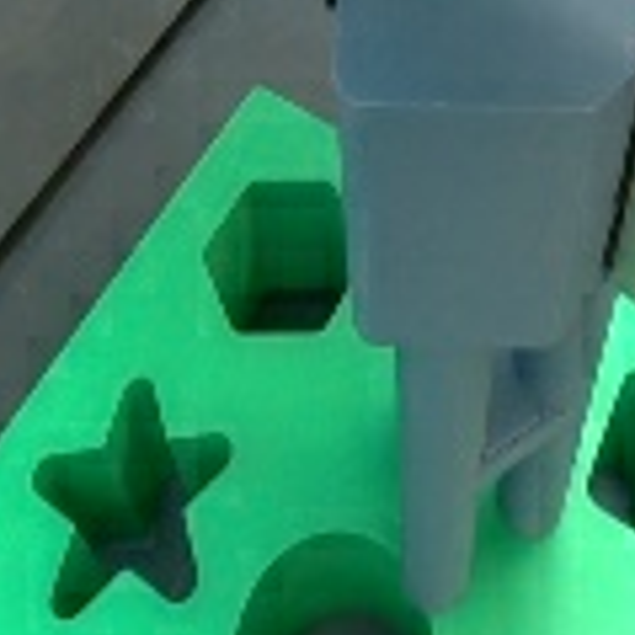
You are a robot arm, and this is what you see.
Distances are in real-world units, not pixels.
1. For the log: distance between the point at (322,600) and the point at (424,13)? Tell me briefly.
17.4 centimetres or so.
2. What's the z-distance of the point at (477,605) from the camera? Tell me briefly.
Approximately 22.3 centimetres.
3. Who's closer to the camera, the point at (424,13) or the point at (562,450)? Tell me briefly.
The point at (424,13), by the look of it.
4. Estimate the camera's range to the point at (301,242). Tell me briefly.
Depth: 31.2 centimetres.
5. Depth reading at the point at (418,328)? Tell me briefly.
Maybe 13.8 centimetres.
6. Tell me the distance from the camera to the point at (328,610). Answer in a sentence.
That's 26.7 centimetres.
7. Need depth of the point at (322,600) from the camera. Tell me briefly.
Roughly 26.2 centimetres.
